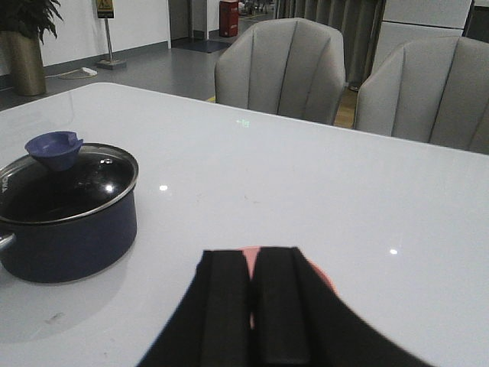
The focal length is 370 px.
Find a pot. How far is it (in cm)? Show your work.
Location: (69, 217)
Edges: (69, 131), (69, 280)
Size in the image = 280 - 131 = 149 px
Real size ~ 16.7 cm
Depth = focal length * real size / size in the image = 370 * 16.7 / 149 = 41.5 cm
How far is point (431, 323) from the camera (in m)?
0.391
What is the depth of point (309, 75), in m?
1.239
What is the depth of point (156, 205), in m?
0.558
